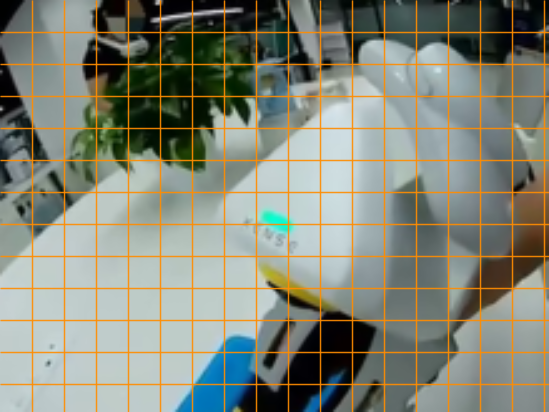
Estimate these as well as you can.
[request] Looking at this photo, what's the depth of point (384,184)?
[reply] Roughly 6.7 cm.
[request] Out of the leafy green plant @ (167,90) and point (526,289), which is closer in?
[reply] Point (526,289).
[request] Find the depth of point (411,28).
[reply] Roughly 433.9 cm.
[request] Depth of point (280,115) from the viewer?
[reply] Roughly 65.3 cm.
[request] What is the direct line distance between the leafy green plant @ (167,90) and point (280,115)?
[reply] Roughly 24.1 cm.
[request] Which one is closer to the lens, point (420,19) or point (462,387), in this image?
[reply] Point (462,387).
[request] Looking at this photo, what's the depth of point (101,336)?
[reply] Roughly 35.9 cm.
